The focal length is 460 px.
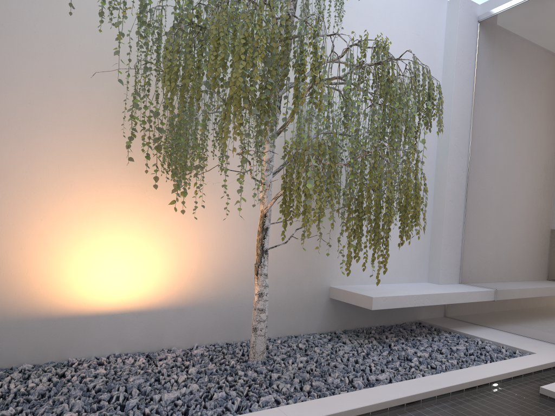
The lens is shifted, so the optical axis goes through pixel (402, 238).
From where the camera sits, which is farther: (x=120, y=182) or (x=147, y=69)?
(x=120, y=182)

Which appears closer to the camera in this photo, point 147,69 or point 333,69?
point 147,69

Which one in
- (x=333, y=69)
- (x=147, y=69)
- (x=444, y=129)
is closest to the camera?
(x=147, y=69)

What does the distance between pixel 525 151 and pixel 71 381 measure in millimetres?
3781

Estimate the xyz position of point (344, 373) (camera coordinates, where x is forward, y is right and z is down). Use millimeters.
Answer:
(2973, -380, 879)

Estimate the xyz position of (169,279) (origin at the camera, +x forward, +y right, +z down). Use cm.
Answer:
(328, -169, 30)

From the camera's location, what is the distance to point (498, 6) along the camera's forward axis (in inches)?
181

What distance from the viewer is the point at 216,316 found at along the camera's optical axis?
3496 millimetres

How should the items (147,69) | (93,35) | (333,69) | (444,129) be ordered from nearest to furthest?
(147,69)
(93,35)
(333,69)
(444,129)

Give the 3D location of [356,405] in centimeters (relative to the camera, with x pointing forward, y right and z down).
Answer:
(234, -23, 86)

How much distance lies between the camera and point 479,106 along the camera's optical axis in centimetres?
475

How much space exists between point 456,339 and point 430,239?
1165 mm

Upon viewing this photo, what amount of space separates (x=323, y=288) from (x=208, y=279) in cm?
99

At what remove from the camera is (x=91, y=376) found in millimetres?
2636

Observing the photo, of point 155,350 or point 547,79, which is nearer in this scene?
point 155,350

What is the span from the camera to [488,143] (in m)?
4.63

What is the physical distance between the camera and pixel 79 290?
2.95 metres

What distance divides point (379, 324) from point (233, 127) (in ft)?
9.06

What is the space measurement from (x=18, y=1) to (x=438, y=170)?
11.3ft

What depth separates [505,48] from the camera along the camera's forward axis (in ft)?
14.8

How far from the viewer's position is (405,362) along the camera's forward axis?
3274 mm

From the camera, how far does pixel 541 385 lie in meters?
2.96

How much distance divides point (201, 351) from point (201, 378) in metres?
0.61
